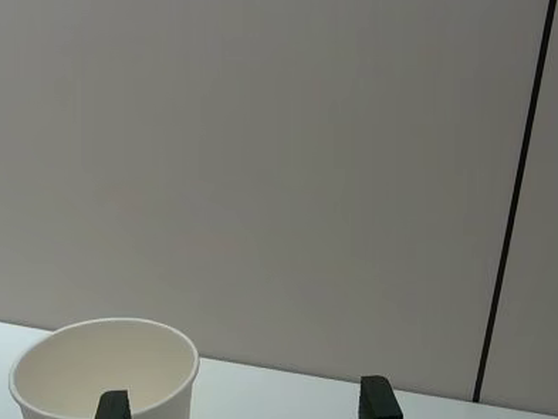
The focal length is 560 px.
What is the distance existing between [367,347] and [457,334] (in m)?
0.069

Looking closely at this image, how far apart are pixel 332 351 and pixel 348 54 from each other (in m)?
0.228

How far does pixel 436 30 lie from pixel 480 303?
0.194 meters

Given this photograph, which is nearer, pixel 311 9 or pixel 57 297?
pixel 311 9

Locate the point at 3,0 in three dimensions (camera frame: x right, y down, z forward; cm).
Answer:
(-21.2, -16.1, 41.9)

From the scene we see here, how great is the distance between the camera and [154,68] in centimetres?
41.3

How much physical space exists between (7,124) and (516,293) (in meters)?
0.416

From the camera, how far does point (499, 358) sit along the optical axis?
1.398ft

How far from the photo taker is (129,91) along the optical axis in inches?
16.58

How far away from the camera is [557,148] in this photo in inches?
14.87

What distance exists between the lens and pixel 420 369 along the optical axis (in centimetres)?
44.2

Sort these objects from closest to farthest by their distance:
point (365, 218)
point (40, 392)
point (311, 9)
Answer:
point (40, 392), point (311, 9), point (365, 218)

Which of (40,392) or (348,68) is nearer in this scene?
(40,392)

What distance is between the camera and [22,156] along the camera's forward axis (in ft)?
1.493

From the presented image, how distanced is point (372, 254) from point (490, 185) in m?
0.094

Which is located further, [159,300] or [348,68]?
[159,300]

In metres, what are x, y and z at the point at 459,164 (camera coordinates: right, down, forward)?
(0.121, -0.030, 0.392)

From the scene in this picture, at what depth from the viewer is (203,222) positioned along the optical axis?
44.1 cm

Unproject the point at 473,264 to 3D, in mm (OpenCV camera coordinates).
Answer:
(138, 40, 410)

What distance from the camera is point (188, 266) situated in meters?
0.455

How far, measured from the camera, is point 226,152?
1.382 feet

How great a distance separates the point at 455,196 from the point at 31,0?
1.126ft

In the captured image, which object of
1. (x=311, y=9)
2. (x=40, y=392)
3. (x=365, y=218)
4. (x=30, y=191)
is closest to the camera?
(x=40, y=392)
